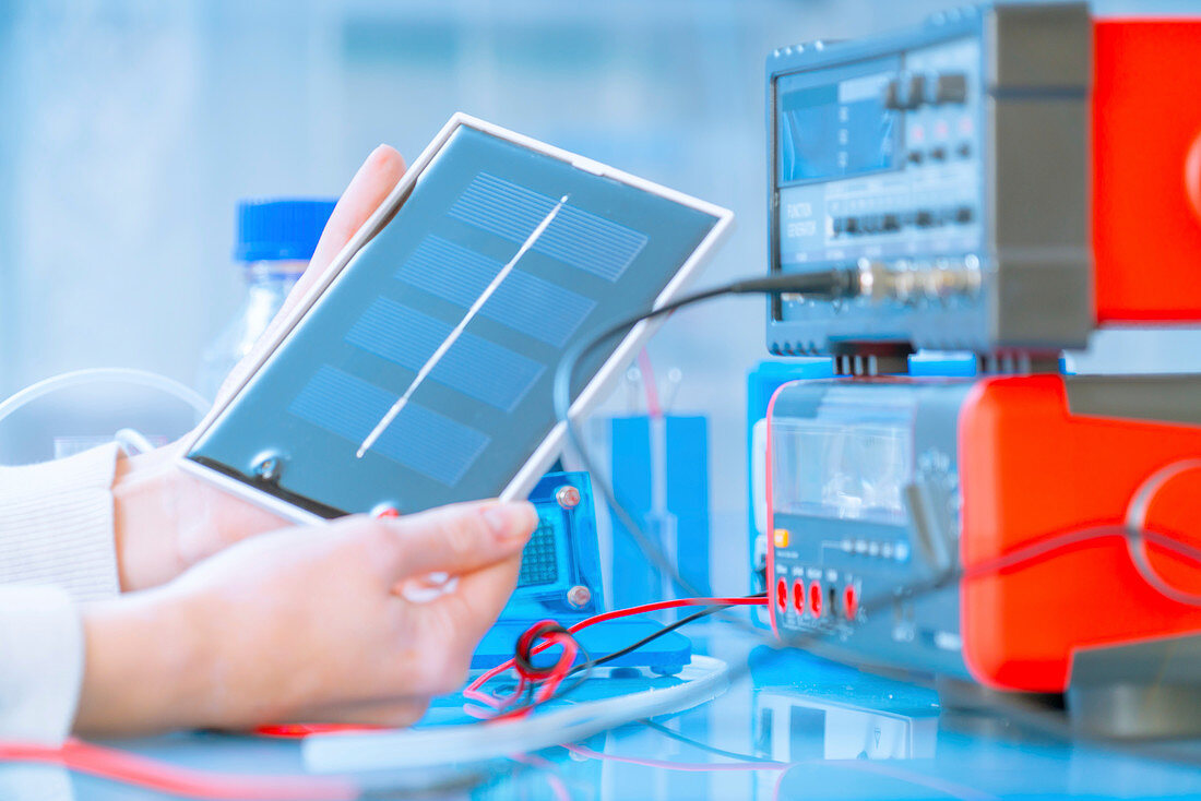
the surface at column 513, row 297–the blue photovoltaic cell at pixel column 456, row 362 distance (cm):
3.1
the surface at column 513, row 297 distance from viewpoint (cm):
61.4
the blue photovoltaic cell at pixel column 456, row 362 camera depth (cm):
60.8
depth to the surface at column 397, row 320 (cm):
62.6
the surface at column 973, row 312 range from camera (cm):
53.6
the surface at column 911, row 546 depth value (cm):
54.9
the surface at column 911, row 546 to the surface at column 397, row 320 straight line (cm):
20.0
